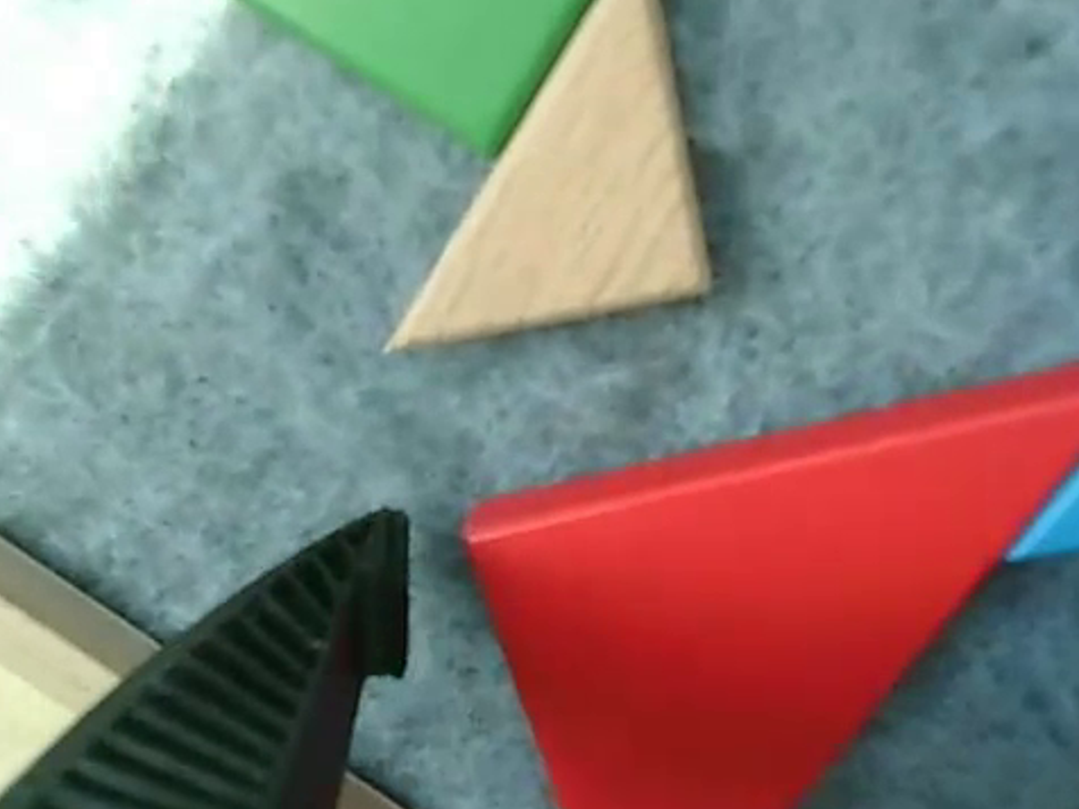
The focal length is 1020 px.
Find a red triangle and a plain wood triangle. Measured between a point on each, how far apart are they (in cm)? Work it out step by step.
Red triangle: at (712, 610), depth: about 11.0 cm
Plain wood triangle: at (583, 225), depth: about 10.0 cm
Offset in the image plane: about 4.3 cm
Depth offset = 11.0 - 10.0 = 1.0 cm
Distance = sqrt(offset in the image plane^2 + depth offset^2) = sqrt(4.3^2 + 1.0^2) = 4.4 cm
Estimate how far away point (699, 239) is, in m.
0.099
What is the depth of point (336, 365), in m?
0.119
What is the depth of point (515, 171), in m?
0.100
